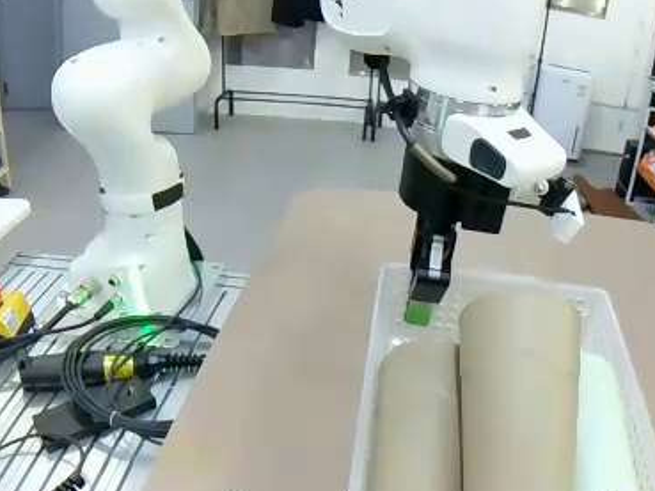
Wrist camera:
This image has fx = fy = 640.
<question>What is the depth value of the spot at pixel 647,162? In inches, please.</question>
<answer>116.9 in</answer>
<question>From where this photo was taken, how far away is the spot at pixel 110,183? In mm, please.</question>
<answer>815 mm</answer>
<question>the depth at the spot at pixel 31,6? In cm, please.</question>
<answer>402.6 cm</answer>
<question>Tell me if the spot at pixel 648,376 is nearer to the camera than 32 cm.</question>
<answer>no</answer>
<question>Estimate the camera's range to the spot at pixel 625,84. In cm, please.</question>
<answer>373.0 cm</answer>
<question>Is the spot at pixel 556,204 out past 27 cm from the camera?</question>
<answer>yes</answer>
